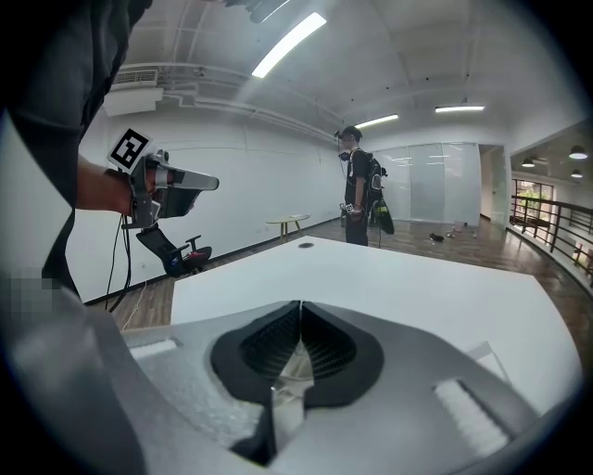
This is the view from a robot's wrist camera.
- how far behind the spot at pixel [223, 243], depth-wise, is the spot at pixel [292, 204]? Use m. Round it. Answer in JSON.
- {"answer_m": 1.0}
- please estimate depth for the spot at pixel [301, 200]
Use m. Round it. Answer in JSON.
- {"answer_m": 3.5}
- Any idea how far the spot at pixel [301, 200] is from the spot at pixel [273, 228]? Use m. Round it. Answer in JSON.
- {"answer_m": 1.0}
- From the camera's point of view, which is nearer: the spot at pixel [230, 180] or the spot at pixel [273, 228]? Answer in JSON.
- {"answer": "spot at pixel [230, 180]"}
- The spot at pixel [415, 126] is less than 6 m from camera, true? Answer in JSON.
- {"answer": true}
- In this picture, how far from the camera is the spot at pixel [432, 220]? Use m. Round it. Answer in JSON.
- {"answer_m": 3.1}
